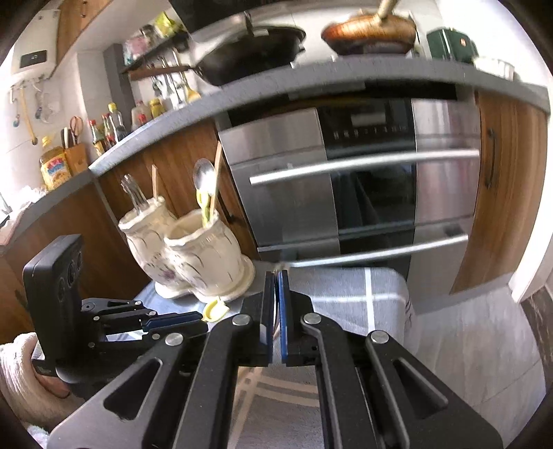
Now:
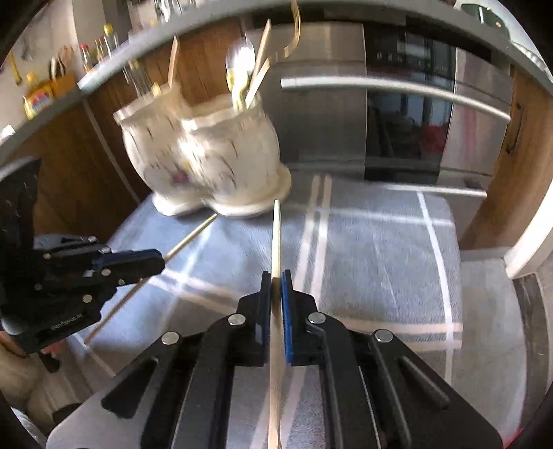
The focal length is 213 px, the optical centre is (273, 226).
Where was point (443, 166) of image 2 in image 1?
[418, 223]
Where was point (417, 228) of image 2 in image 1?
[357, 305]
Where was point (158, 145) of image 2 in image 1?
[151, 252]
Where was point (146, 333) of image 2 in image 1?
hidden
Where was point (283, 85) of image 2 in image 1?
[253, 182]
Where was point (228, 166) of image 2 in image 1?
[198, 272]
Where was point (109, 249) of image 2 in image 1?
moved
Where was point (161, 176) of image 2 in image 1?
[157, 272]
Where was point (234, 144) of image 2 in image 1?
[200, 258]
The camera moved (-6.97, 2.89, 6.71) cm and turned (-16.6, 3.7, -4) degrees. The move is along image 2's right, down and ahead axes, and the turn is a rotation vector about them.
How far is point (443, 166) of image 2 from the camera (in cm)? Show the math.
Same point in image 1: (418, 223)
Lens distortion: too large to triangulate
Depth ≈ 36.3 cm
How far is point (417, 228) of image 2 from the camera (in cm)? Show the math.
Same point in image 1: (357, 305)
Lens distortion: too large to triangulate
Depth ≈ 18.4 cm
